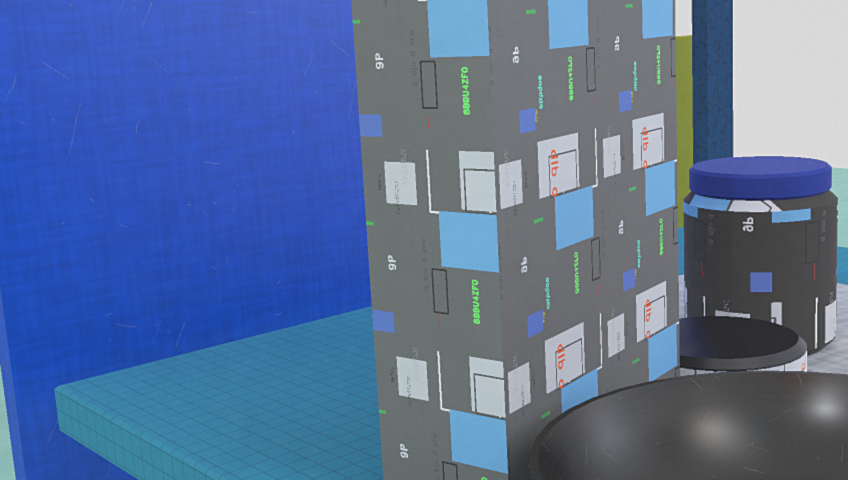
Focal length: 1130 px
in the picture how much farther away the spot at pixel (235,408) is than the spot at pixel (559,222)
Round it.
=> 17 centimetres
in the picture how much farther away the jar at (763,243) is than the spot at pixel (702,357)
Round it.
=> 8 centimetres
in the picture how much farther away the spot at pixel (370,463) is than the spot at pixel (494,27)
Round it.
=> 13 centimetres
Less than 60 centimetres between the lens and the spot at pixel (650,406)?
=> Yes
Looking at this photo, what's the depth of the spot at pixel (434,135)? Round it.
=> 42 centimetres
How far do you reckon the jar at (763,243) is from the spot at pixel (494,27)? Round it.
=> 29 centimetres
